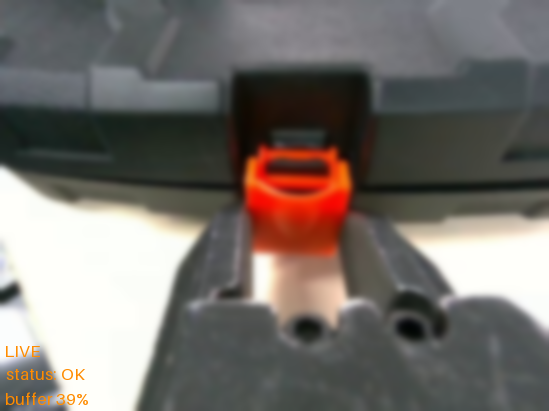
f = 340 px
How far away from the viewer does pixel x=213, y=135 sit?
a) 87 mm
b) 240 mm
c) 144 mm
a
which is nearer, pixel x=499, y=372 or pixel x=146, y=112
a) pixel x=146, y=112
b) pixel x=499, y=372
b
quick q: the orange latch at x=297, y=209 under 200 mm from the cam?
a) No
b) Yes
b
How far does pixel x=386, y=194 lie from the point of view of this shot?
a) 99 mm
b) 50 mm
a
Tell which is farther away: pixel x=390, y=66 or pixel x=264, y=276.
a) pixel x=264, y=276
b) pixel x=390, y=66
a
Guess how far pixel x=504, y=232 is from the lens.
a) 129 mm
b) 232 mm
a
